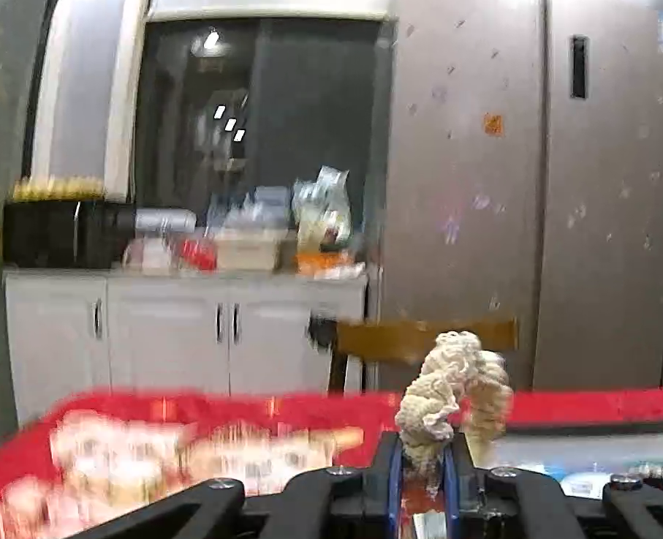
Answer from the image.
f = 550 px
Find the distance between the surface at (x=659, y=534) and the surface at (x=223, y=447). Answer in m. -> About 0.46 meters.
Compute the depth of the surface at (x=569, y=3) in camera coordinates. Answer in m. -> About 1.42 meters.
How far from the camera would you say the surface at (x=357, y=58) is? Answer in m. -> About 2.24 meters.
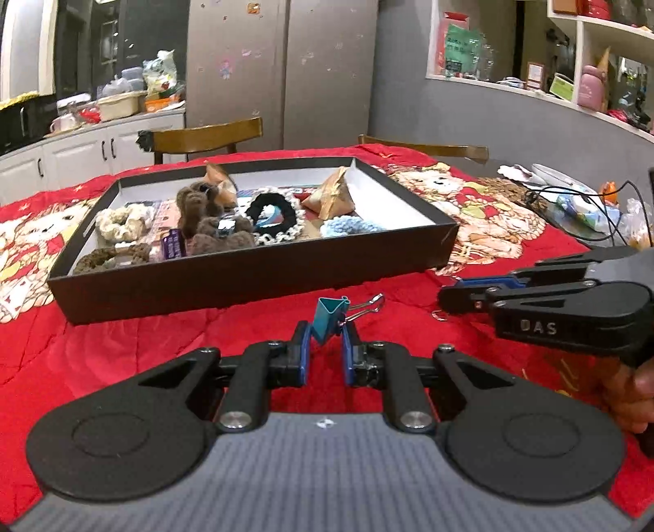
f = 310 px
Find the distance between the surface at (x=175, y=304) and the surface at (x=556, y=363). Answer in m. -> About 0.26 meters.
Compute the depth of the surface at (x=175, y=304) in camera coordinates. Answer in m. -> About 0.18 meters.
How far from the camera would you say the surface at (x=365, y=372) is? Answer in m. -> About 0.10 meters.
